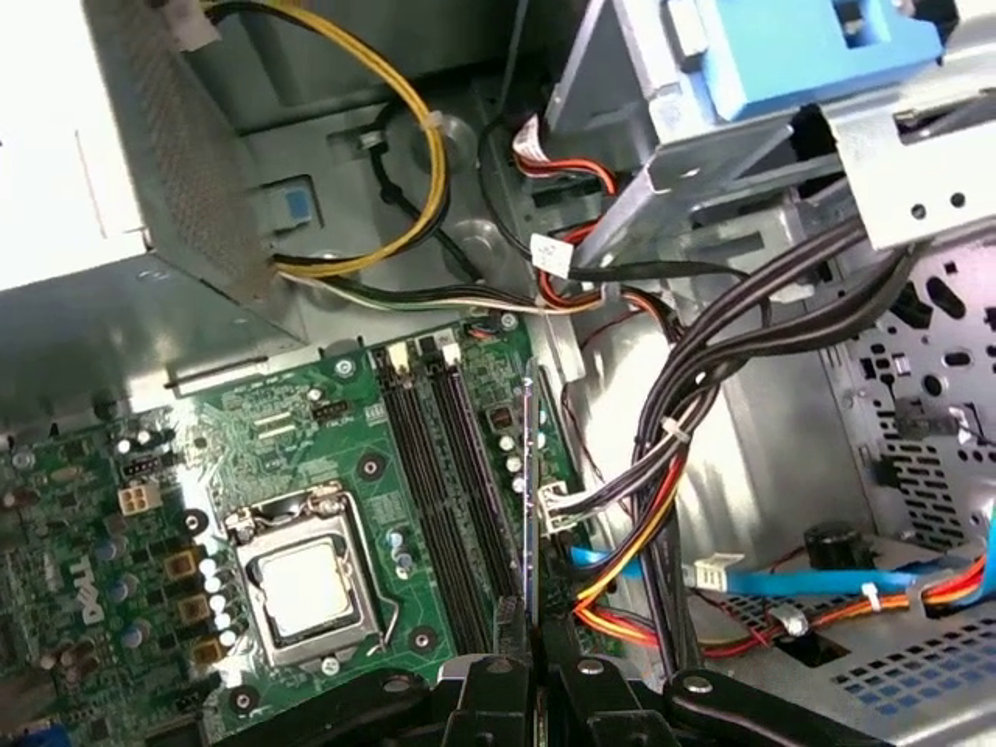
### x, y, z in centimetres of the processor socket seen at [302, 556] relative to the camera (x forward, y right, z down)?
(24.9, -7.8, 7.0)

